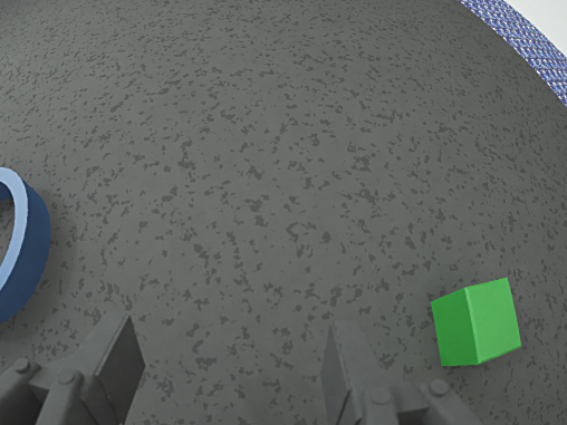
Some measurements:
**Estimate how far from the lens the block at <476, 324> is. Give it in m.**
0.109

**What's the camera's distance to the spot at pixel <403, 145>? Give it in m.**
0.189

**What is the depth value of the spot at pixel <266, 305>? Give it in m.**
0.140

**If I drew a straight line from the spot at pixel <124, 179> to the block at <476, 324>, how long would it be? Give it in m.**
0.192

